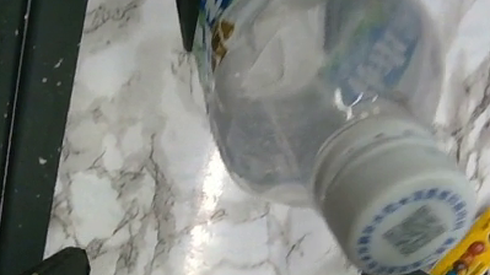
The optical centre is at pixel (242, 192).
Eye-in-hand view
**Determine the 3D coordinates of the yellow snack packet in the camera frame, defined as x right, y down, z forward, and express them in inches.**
[8.0, 1.7, 15.5]

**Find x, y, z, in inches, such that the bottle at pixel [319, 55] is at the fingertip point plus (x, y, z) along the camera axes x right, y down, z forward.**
[1.0, -2.1, -1.2]

